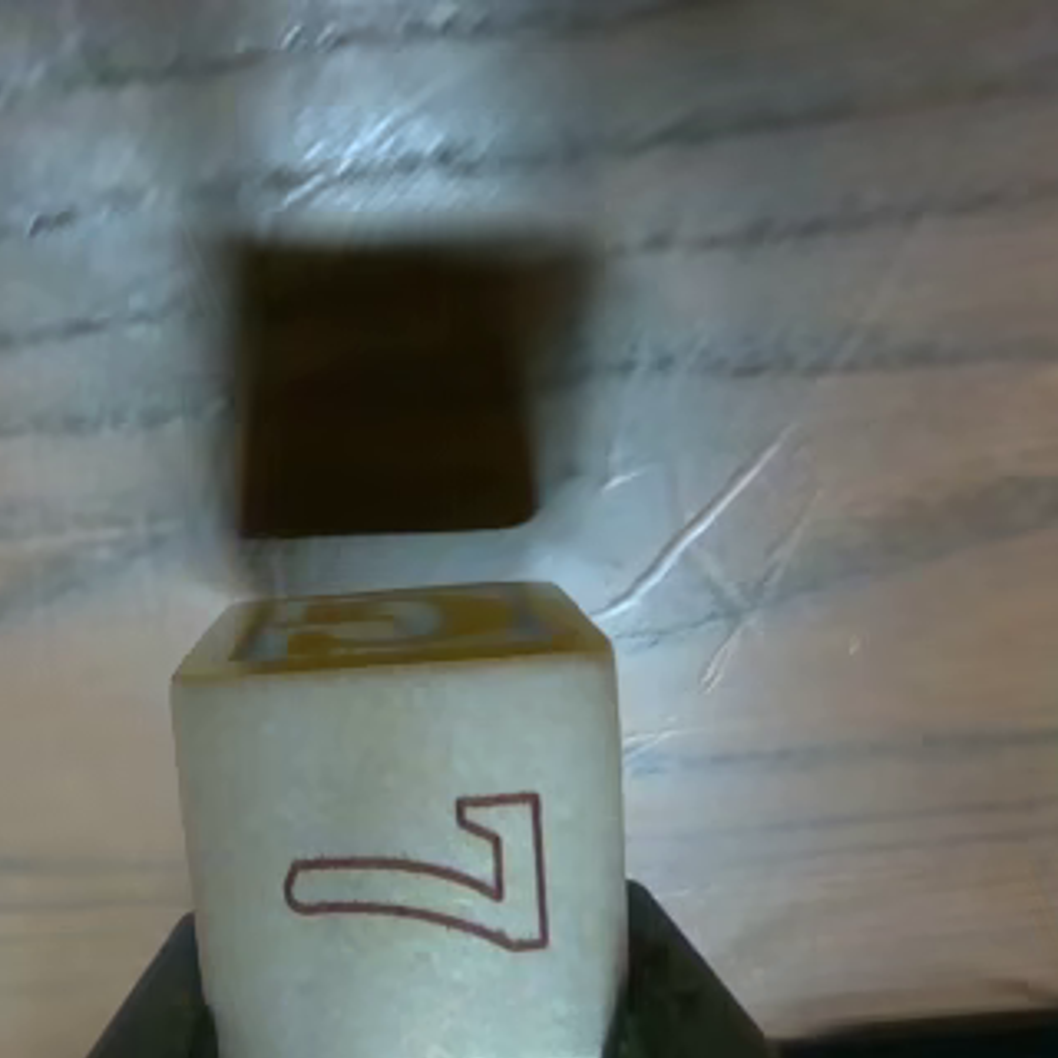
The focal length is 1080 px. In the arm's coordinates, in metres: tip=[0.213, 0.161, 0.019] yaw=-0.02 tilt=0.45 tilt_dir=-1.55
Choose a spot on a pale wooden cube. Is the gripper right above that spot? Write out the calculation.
Pale wooden cube: at (398, 715)
Going straight down, the gripper lands at: (378, 675)
Offset right in the image ≈ 0.001 m
Offset up in the image ≈ 0.032 m, ignoring height (the point only appears below the landing spot because of the viewpoint)
Image right, in the arm's axes = (cos(yaw), sin(yaw)) = (cos(-0.02), sin(-0.02)) = (1.000, -0.020)
Image up, in the arm's axes = (-sin(yaw), cos(yaw)) = (0.020, 1.000)
Move = offset right · image right + offset up · image up = 0.001 · (1.000, -0.020) + 0.032 · (0.020, 1.000) = (0.002, 0.032) m
Goal = tip + move = (0.213, 0.161) + (0.002, 0.032) = (0.215, 0.193) m
Length of the move = √(0.002² + 0.032²) = 0.032 m
Lined up (within 0.02 m)? 0.032 ≥ 0.02, so no
